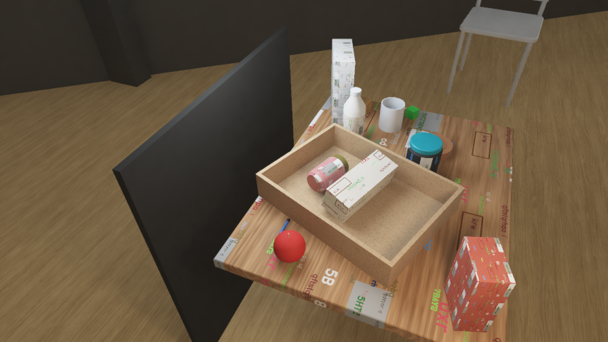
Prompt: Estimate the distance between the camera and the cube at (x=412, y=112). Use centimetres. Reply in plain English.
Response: From the lens, the cube at (x=412, y=112) is about 123 centimeters away.

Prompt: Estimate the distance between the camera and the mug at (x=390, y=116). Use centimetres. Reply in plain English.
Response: From the lens, the mug at (x=390, y=116) is about 116 centimeters away.

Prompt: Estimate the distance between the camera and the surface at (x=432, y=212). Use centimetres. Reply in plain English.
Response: From the lens, the surface at (x=432, y=212) is about 95 centimeters away.

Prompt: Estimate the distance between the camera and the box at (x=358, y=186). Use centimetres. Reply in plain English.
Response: From the lens, the box at (x=358, y=186) is about 92 centimeters away.

